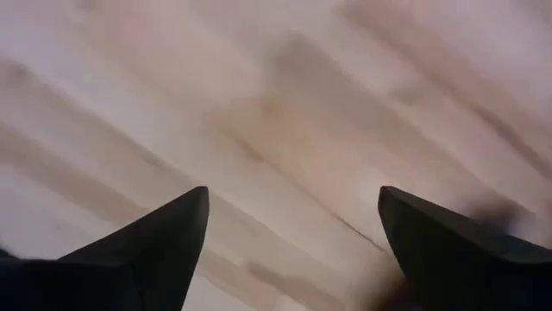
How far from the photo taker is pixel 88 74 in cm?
19.9

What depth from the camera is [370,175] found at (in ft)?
0.722

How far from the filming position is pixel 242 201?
0.730 feet

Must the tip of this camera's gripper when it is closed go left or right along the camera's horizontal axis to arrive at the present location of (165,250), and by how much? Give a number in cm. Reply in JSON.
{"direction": "left", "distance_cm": 3.8}

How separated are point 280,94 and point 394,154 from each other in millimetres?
99

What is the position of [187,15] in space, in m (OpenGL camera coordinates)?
(-0.060, 0.095, -0.192)

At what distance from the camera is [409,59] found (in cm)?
20.1

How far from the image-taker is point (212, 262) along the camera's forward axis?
9.19 inches

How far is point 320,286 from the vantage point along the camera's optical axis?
0.240 m

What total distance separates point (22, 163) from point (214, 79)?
0.162 m

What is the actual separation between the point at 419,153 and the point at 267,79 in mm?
130

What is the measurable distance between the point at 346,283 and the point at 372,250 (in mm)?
38

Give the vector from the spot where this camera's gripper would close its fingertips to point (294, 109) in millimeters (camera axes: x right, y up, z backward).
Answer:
(4, 51, -98)

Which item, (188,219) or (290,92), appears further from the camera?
(290,92)

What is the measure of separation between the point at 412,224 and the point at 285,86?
13.8cm

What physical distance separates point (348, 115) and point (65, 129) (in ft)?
0.693

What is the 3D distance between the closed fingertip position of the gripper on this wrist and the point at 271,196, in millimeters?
114

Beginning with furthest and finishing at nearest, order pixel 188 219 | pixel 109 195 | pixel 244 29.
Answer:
pixel 109 195 → pixel 244 29 → pixel 188 219

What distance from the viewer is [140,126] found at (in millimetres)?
208

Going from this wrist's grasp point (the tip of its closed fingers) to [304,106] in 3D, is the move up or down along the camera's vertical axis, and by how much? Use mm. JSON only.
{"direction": "up", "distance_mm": 53}

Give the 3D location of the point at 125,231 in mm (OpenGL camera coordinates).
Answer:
(-36, -19, -68)

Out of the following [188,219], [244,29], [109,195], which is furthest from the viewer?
[109,195]

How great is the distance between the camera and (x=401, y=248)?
0.101 m

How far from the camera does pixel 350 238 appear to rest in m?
0.231

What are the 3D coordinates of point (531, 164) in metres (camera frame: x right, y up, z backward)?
(0.205, -0.009, -0.221)

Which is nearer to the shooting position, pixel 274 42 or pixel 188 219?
pixel 188 219

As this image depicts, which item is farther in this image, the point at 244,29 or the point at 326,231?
the point at 326,231
